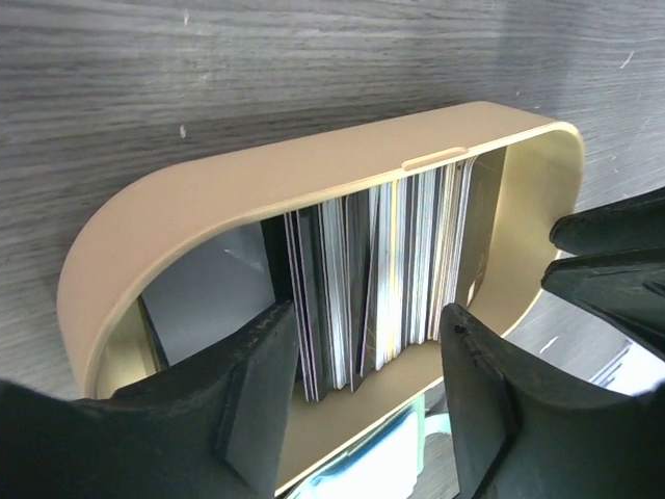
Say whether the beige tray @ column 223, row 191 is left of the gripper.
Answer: yes
